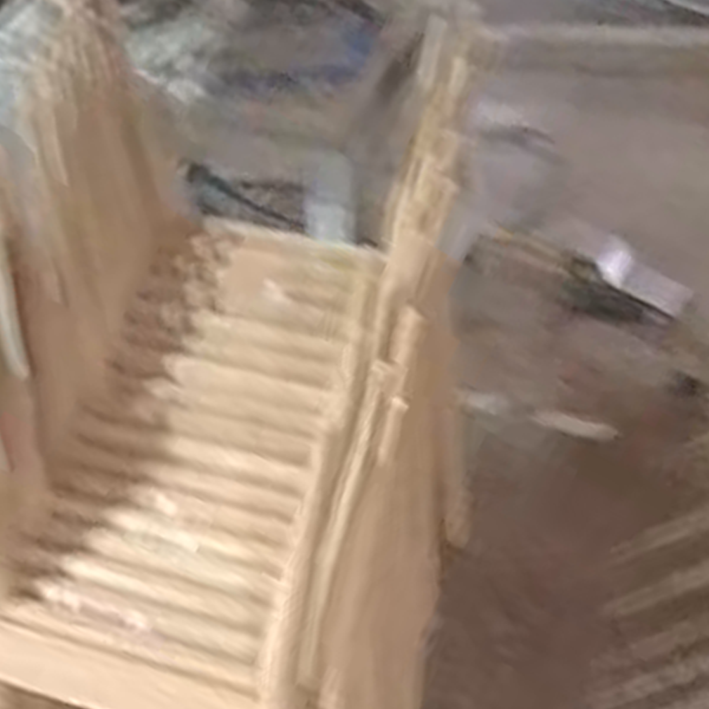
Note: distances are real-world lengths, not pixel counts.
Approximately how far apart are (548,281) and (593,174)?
0.761ft

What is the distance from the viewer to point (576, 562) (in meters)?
1.630

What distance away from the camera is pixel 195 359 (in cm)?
147.1

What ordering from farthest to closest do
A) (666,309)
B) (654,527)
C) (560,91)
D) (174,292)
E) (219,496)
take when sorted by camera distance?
(560,91)
(666,309)
(654,527)
(174,292)
(219,496)

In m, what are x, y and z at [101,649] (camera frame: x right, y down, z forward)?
(-0.235, 0.275, 1.191)

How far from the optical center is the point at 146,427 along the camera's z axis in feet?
4.471

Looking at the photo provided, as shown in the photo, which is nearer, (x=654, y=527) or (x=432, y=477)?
(x=432, y=477)

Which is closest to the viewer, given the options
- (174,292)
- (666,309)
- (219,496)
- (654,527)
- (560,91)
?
(219,496)

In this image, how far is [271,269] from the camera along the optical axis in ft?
5.024

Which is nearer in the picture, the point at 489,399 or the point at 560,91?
the point at 489,399

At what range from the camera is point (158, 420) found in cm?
136.8

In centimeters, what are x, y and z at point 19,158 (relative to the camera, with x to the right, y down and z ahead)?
(-31.9, -18.4, 131.4)

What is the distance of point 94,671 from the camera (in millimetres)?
1182

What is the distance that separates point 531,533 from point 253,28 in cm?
71.1

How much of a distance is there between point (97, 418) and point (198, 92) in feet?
1.399

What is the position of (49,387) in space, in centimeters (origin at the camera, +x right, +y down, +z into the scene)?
(-30.7, 3.7, 134.2)

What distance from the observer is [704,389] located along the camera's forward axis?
6.007 ft

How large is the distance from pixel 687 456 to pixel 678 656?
333 mm

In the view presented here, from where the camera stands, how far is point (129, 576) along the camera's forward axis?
1.241 m

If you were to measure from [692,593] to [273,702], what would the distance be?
0.718 m

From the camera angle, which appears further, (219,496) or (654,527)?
(654,527)

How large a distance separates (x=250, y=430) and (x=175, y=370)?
0.357 feet

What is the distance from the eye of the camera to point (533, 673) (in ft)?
4.965
